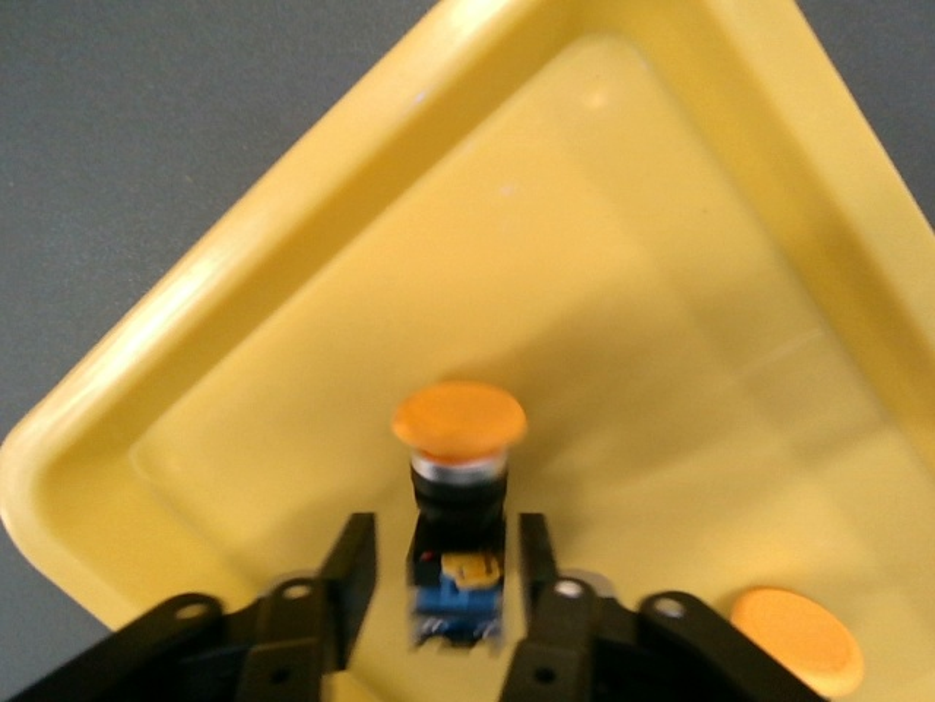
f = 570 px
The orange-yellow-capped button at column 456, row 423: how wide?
My estimate is 3.9 cm.

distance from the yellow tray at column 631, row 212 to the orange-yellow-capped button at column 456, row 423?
roughly 8.0 cm

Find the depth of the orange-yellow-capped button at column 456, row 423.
Approximately 16.2 cm.

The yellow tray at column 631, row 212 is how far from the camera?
It's about 16.5 cm away.

